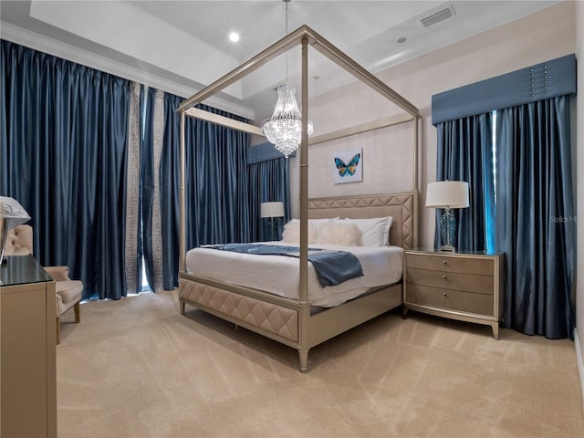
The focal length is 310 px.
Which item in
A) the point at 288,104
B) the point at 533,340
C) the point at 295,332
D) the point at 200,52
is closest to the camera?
the point at 295,332

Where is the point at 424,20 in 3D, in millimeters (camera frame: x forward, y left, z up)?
(3225, -1370, 2048)

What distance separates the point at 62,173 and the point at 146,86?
1647mm

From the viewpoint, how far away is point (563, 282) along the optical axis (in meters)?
2.69

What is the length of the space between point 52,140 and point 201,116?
1689mm

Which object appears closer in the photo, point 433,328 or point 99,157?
point 433,328

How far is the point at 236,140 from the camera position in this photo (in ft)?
18.3

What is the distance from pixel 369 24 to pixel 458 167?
1.86m

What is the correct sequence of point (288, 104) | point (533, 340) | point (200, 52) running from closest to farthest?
point (533, 340) → point (288, 104) → point (200, 52)

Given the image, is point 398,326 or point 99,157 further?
point 99,157

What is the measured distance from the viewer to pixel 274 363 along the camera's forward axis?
224 centimetres

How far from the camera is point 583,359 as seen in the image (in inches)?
75.2

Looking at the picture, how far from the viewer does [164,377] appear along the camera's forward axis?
2033 millimetres

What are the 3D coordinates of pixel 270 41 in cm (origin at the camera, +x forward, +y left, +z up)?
(409, 28, 232)

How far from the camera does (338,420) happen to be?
1.60m

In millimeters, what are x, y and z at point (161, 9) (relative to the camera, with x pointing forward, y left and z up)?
(3670, 1538, 2459)

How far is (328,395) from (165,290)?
3.35 m

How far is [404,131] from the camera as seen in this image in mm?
3867

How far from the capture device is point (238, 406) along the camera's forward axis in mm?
1714

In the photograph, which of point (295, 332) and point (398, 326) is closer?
point (295, 332)

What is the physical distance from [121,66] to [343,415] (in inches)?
179

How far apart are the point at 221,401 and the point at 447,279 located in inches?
88.5

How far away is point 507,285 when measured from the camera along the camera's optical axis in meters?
2.95
